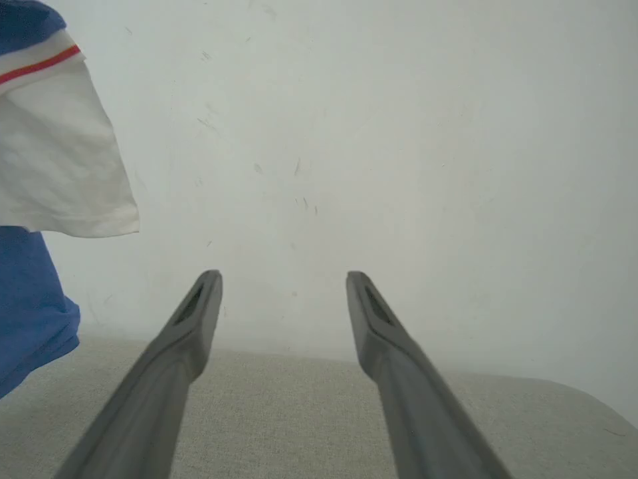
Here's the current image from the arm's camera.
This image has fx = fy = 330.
> How far into the scene is point 524,229, counting from the camera (inches)?
about 21.2 inches
> I want to know how far point 569,41 is from the camera. I need it in inches.
about 18.3 inches
> So how far away from us is point 405,244 in this picture (inches)?
about 21.6 inches
> distance from camera to point 165,42 (inches)?
about 18.4 inches
> Could you estimate how far point 349,137 is from the camera (inches)?
about 19.8 inches
> Quick check: how far is point 369,206 from point 405,244 (inches)?
about 3.4 inches
